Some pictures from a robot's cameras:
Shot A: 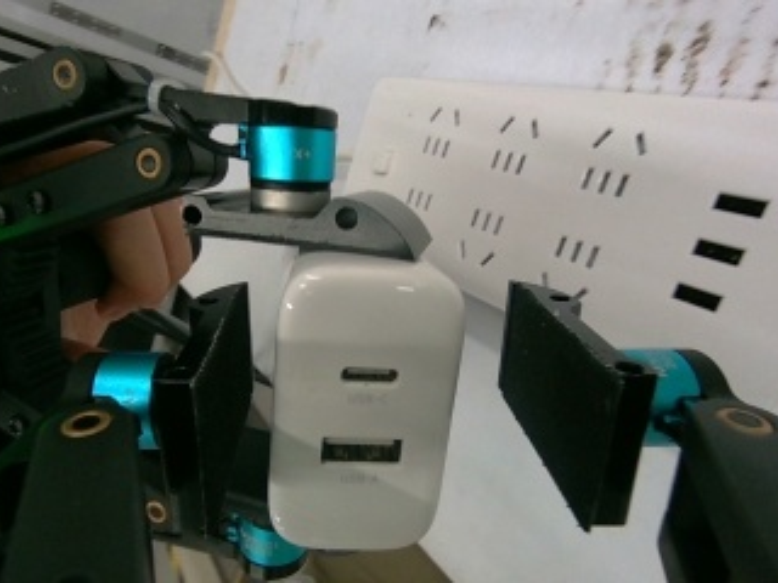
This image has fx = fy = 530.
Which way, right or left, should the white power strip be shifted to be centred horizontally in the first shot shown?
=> Left
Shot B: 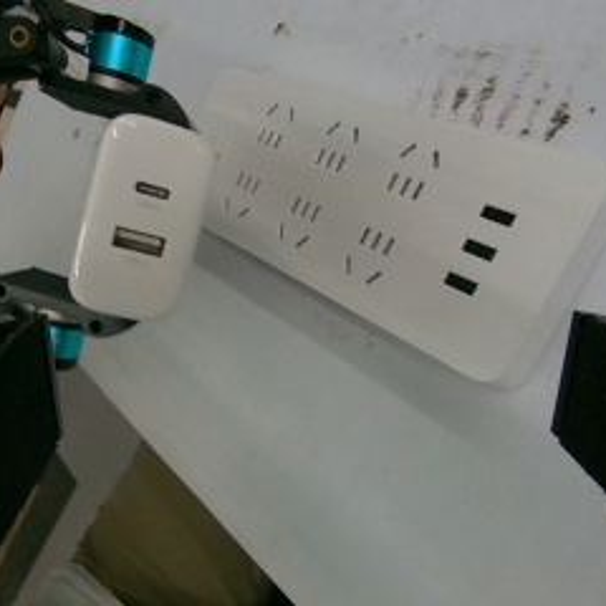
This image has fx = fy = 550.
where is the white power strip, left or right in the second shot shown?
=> Right
